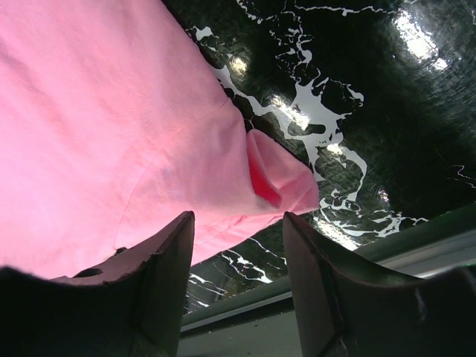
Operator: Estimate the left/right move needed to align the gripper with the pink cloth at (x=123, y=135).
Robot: Left: 6.7 centimeters.
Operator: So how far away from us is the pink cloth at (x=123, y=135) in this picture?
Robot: 17.0 centimeters.
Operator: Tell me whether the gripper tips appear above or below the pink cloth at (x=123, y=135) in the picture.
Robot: Below.
